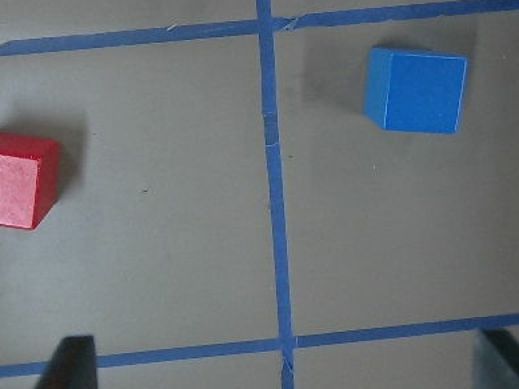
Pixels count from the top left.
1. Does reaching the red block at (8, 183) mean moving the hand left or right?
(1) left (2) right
(1)
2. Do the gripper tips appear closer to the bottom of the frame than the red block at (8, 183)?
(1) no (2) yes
(2)
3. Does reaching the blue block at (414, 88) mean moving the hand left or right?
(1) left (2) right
(2)
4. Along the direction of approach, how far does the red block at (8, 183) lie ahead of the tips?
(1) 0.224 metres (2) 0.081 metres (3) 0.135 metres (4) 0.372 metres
(1)
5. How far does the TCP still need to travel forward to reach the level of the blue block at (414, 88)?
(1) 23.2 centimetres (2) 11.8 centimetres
(1)
